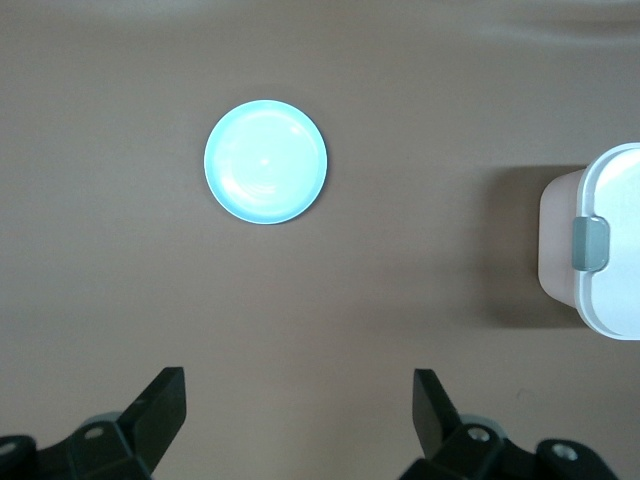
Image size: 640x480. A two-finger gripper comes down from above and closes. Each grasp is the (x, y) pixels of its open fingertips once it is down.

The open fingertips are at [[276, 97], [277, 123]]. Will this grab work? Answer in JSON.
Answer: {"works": true}

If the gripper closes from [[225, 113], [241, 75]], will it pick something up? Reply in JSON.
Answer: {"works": false, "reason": "finger_hits_object"}

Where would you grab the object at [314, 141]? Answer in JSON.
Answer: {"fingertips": [[201, 134], [232, 153]]}

